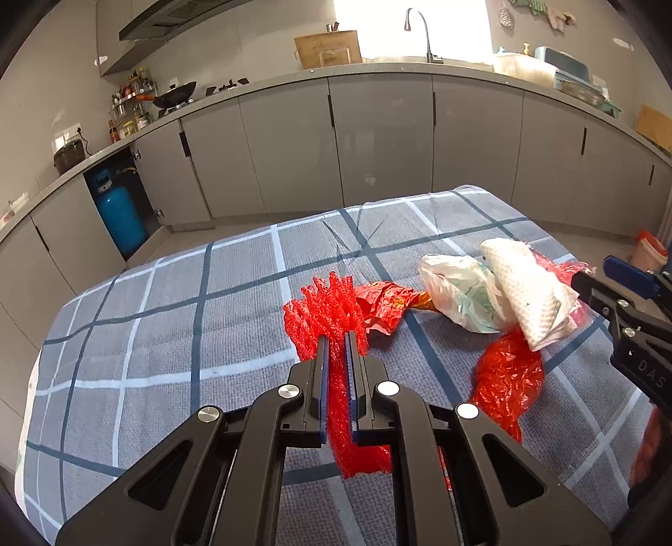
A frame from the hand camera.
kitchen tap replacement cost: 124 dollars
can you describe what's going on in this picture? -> a black two-fingered gripper is reaching over a cloth-covered table in a kitchen, right at a piece of bumpy netting-like material. some crumpled bags and wrappers lie beside it, and part of another gripper shows on the right. behind the table, a long counter with cabinets curves across the view.
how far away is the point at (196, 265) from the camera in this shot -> around 33.6 centimetres
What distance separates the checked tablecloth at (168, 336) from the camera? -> around 24.3 centimetres
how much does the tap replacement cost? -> it costs 124 dollars.
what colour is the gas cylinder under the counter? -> it's blue.
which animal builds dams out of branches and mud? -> the beaver
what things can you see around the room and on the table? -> there's a checked cloth with crumpled plastic and red netting on it, a black gripper, grey cabinets, a sink tap, a frying pan, a cutting board and a gas cylinder.
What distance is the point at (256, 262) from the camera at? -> around 32.0 centimetres
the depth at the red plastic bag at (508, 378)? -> around 13.8 centimetres
